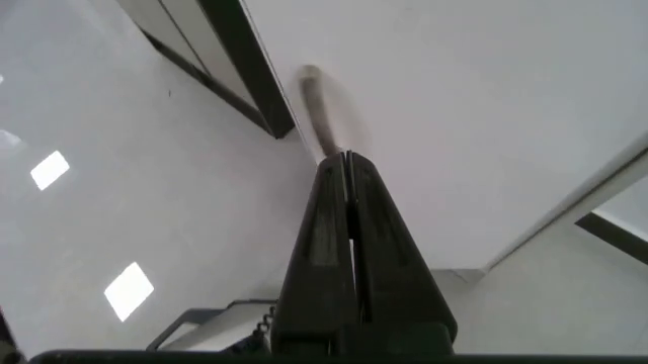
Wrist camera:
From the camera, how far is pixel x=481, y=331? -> 27.1 inches
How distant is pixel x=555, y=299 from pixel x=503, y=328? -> 4.7 inches
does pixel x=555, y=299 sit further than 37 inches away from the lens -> No
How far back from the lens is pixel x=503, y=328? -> 26.7 inches
